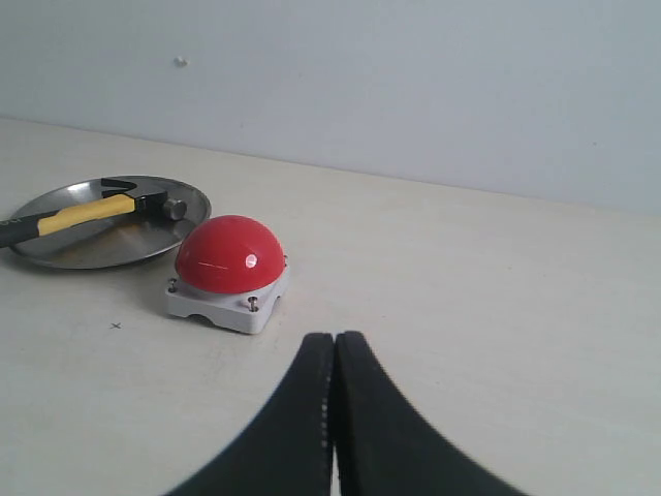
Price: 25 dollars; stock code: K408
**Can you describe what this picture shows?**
A red dome button on a pale square base sits near a dark round pan holding a yellow and black handled tool, with dark pointed gripper tips at the bottom of the view.

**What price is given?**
The price given is 25 dollars.

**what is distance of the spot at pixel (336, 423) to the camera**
roughly 3.9 in

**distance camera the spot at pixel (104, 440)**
roughly 12.8 in

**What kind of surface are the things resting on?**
A plain, light-coloured tabletop

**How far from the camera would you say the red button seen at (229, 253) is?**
roughly 15.4 in

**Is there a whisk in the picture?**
No, there is no whisk in view.

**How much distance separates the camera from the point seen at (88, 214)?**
roughly 20.3 in

